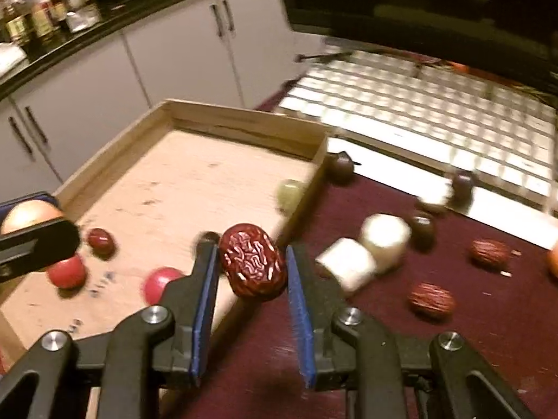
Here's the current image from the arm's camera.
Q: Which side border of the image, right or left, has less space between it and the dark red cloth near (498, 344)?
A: right
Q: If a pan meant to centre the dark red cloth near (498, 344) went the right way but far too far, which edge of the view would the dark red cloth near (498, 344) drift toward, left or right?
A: left
